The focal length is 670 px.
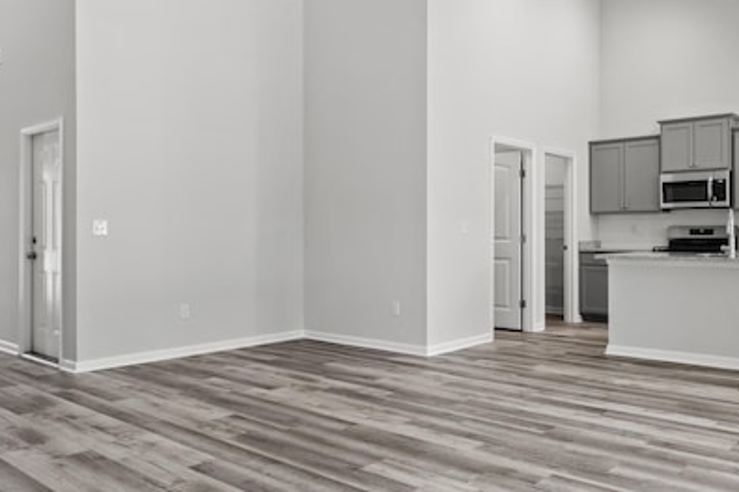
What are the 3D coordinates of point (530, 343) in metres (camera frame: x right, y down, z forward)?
(1.66, 1.01, 6.90)

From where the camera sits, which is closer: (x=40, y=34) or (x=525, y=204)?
(x=40, y=34)

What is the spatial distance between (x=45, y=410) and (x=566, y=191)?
672cm

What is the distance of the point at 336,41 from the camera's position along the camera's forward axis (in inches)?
272

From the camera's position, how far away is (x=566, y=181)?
878 cm

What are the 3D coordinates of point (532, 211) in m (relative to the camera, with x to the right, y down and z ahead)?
(1.91, -0.41, 7.82)

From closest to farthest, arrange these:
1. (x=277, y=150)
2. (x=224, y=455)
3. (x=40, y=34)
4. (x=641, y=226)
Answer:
(x=224, y=455) < (x=40, y=34) < (x=277, y=150) < (x=641, y=226)

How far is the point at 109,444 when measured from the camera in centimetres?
360

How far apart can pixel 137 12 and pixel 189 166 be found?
4.66 feet

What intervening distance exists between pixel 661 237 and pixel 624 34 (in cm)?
279

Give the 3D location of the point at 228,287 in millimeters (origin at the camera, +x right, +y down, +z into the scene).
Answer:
(-1388, 411, 6550)

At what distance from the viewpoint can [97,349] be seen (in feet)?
18.3

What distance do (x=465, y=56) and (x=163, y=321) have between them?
3.91 meters

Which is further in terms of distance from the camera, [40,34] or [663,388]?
[40,34]

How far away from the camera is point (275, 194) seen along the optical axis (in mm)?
6976

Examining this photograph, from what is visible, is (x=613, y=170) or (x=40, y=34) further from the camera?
(x=613, y=170)

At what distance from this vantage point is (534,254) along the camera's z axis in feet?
25.7

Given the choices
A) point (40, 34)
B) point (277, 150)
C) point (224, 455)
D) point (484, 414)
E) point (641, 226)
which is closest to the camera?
point (224, 455)

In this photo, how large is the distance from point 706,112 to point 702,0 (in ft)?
4.58

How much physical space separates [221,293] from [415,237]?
1.96m

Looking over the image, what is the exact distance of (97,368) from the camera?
5.54 metres

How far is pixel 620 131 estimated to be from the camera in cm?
902

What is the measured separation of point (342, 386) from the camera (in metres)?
4.96
